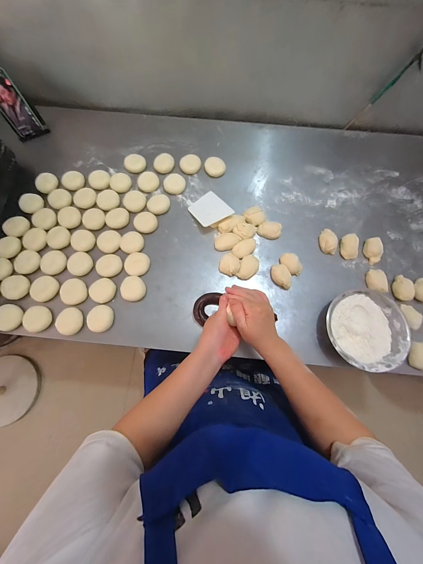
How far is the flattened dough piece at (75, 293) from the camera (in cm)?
59.2
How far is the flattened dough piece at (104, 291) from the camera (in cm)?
59.2
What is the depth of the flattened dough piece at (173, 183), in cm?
69.8
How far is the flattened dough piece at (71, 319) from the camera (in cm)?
57.7
